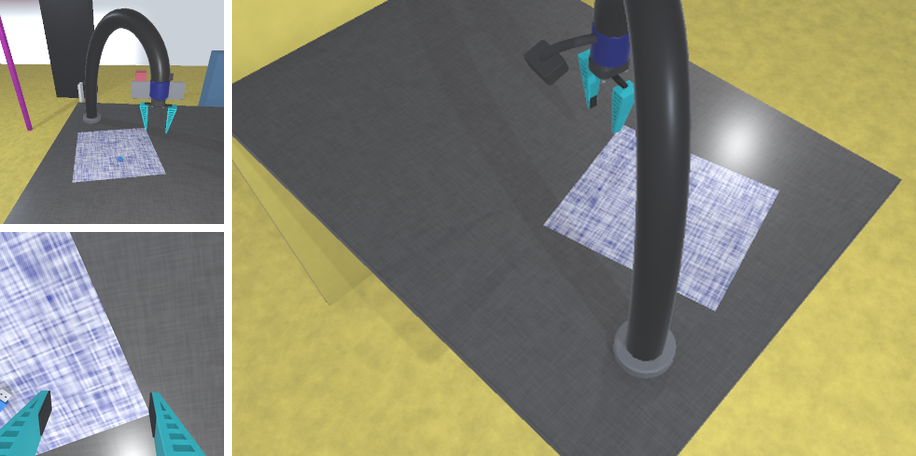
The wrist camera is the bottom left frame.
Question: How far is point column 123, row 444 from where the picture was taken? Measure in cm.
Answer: Roughly 32.9 cm

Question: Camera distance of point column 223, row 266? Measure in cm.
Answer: Roughly 25.3 cm

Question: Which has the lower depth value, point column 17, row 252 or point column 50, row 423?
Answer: Point column 17, row 252

